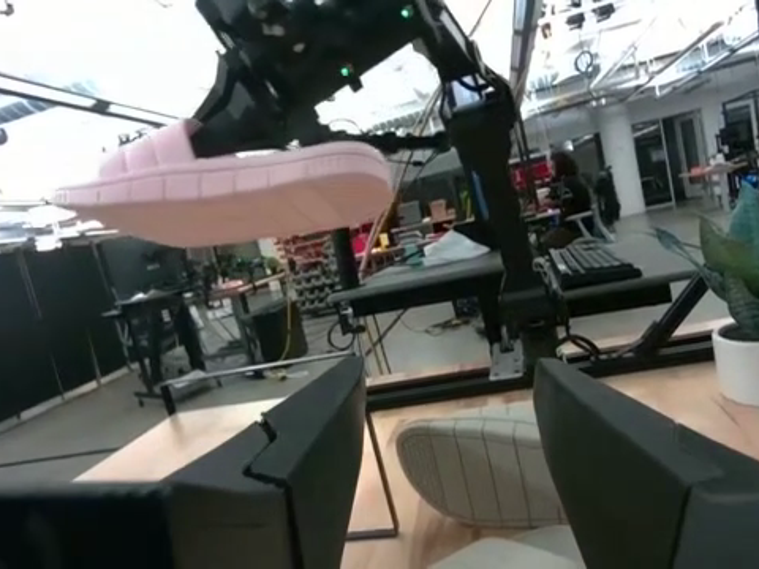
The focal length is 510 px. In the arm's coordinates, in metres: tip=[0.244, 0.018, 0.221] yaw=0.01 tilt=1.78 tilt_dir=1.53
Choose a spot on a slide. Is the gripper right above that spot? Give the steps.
Slide: at (234, 180)
Going straight down, the gripper lands: below the image
Offset right in the image ≈ -0.103 m
Offset up in the image ≈ 0.225 m
Image right, in the arm's axes = (cos(yaw), sin(yaw)) = (cos(0.01), sin(0.01)) = (1.000, 0.010)
Image up, in the arm's axes = (-sin(yaw), cos(yaw)) = (-0.010, 1.000)
Move = offset right · image right + offset up · image up = -0.103 · (1.000, 0.010) + 0.225 · (-0.010, 1.000) = (-0.105, 0.224) m
Target = tip + move = (0.244, 0.018) + (-0.105, 0.224) = (0.139, 0.242) m
Length of the move = √((-0.105)² + 0.224²) = 0.247 m
Lined up (within 0.02 m)? 0.247 ≥ 0.02, so no
